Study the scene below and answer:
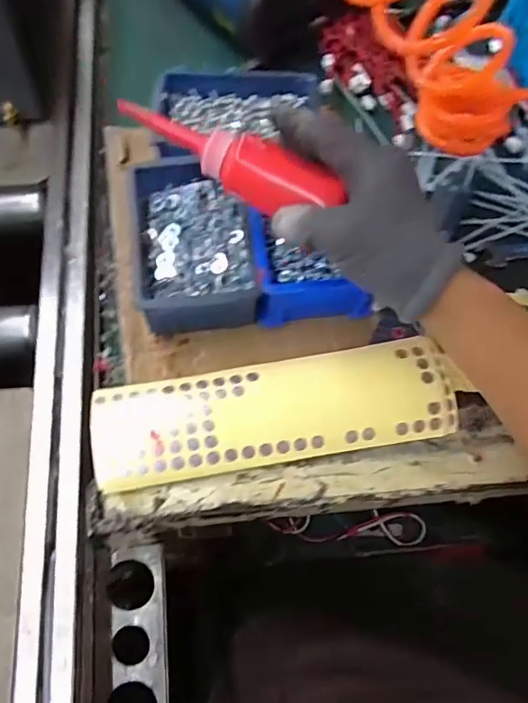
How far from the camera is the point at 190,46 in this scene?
59.2cm

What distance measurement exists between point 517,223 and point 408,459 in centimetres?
25.4

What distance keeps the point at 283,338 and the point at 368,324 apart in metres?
0.074

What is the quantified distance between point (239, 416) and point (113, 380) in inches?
4.20

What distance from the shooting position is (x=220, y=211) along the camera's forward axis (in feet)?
1.444

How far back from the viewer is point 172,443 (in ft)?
1.211

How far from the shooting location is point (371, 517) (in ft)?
2.441

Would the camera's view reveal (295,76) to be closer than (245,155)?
No

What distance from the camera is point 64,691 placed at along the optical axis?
1.033 ft

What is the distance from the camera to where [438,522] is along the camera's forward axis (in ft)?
2.448

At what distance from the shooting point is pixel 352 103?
1.844 feet

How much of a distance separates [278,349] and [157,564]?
0.200 meters

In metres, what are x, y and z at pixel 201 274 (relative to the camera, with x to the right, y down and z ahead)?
(-0.050, -0.056, 0.409)

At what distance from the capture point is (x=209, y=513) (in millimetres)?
359

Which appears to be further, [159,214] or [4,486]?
[159,214]

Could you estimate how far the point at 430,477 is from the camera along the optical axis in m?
0.378

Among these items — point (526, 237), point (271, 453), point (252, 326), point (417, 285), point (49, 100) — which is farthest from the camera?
point (49, 100)

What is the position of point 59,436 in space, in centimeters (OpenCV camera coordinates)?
(-16.3, 6.9, 39.9)

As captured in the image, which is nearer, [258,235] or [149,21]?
[258,235]

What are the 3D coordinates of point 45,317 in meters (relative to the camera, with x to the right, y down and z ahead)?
(-0.193, -0.027, 0.453)

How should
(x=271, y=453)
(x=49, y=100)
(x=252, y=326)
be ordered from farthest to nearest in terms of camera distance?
(x=49, y=100), (x=252, y=326), (x=271, y=453)

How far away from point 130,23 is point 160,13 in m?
0.039

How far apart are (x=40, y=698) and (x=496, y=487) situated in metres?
0.353
